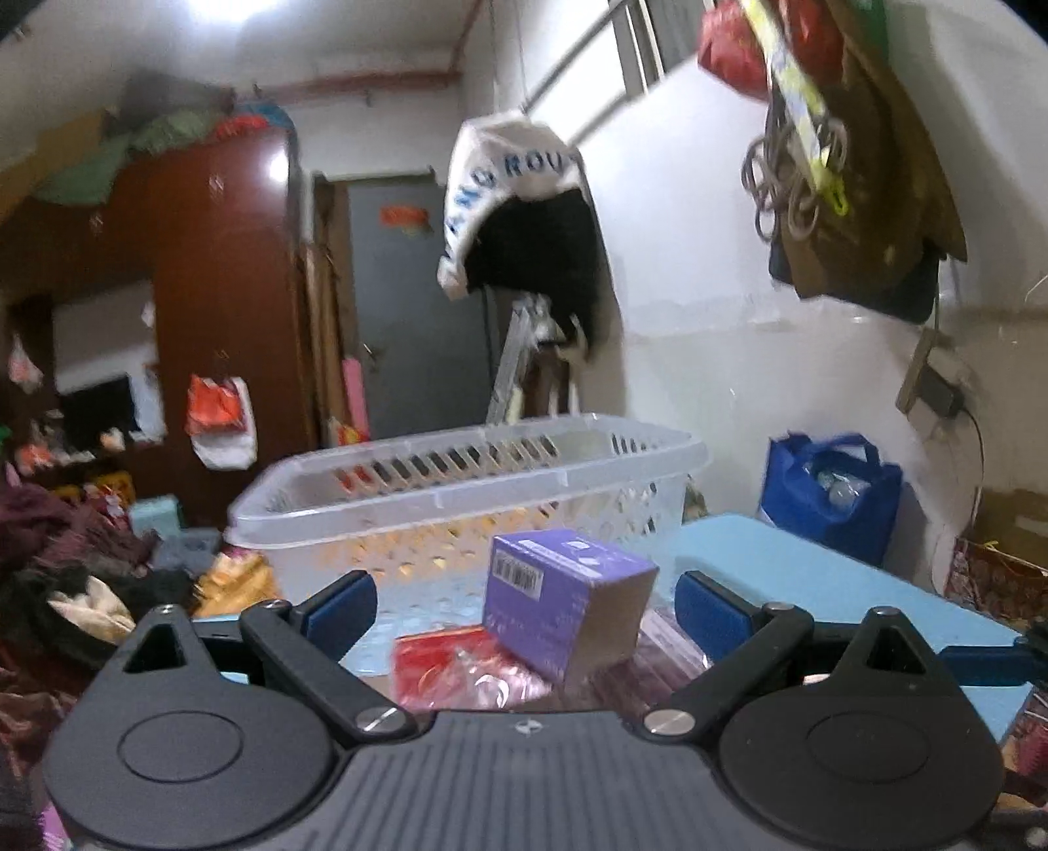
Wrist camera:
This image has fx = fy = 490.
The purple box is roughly 0.057 m across.
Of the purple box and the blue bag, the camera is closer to the purple box.
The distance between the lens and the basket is 0.227 m.
